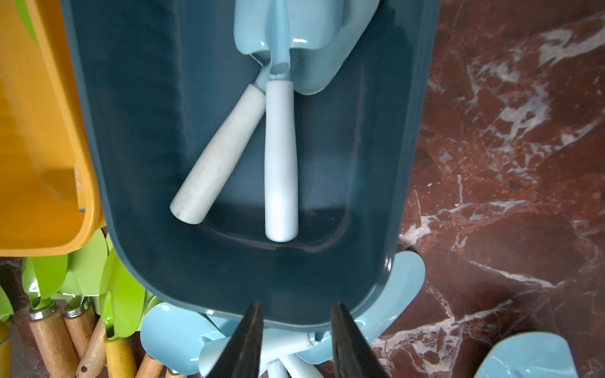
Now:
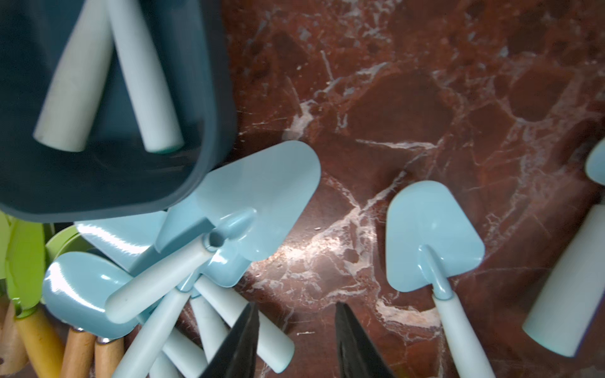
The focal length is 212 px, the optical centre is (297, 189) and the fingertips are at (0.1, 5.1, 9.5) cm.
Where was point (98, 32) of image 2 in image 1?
[248, 127]
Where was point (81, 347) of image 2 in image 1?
[154, 372]
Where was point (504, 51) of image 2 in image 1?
out of view
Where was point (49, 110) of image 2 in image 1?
[191, 191]
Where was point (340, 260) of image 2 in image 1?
[419, 358]
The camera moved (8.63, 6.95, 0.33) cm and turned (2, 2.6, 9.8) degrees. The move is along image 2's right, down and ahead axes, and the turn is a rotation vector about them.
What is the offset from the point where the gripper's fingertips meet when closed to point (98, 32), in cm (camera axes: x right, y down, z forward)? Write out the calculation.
Match in image 1: (248, 127)
Lens distortion: small
Without the rotation = (248, 127) rotated by (-2, -2.6, -9.8) degrees = (229, 144)
Disparity in x = 229 - 98 = 131 px
Pixels from centre = 229 - 297 = -68 px
Depth = (focal length · move right - pixels from centre · move ahead) / disparity = (212 · 8.63 - (-68) · 0.33) / 131 = (1829.56 - (-22.44)) / 131 = 1852 / 131 = 14.1 cm
Right of the camera ≈ -13.2 cm
Down from the camera ≈ -9.8 cm
From the fingertips = (right, down, depth) - fingertips = (-13.2, -9.8, 14.1) - (0.1, 5.1, 9.5) = (-13.3, -14.9, 4.6) cm
Between the fingers? no
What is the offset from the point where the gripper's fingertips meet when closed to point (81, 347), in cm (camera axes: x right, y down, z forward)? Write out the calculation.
Match in image 1: (154, 372)
Lens distortion: small
Without the rotation = (154, 372) rotated by (-2, -2.6, -9.8) degrees = (171, 415)
Disparity in x = 171 - 81 = 90 px
Pixels from centre = 171 - 297 = -126 px
Depth = (focal length · move right - pixels from centre · move ahead) / disparity = (212 · 8.63 - (-126) · 0.33) / 90 = (1829.56 - (-41.58)) / 90 = 1871.14 / 90 = 20.8 cm
Right of the camera ≈ -21.2 cm
Down from the camera ≈ 14.5 cm
From the fingertips = (right, down, depth) - fingertips = (-21.2, 14.5, 20.8) - (0.1, 5.1, 9.5) = (-21.3, 9.4, 11.3) cm
Between the fingers? no
